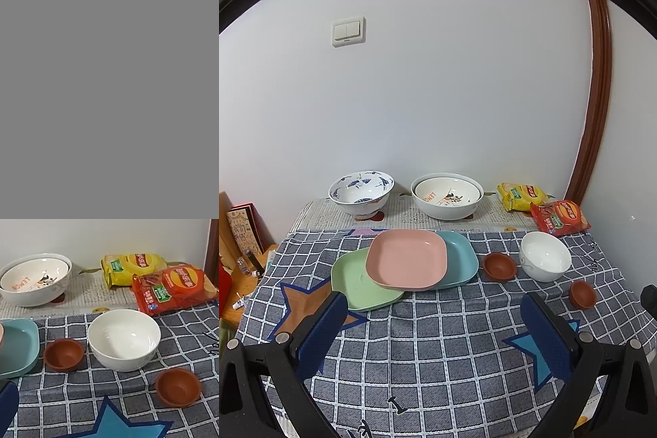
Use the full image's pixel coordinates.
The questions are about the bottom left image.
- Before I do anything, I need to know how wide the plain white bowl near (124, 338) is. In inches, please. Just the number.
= 4.7
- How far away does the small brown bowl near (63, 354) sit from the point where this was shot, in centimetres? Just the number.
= 42.7
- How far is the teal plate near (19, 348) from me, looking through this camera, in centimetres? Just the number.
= 44.3
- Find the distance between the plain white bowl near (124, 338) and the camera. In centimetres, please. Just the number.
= 44.3
